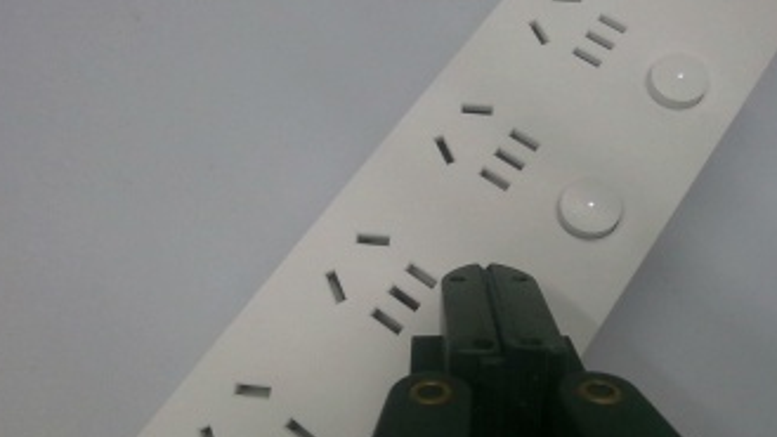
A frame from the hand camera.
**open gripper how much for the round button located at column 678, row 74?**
about 1.4 cm

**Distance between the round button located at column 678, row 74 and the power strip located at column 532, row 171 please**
about 4.4 cm

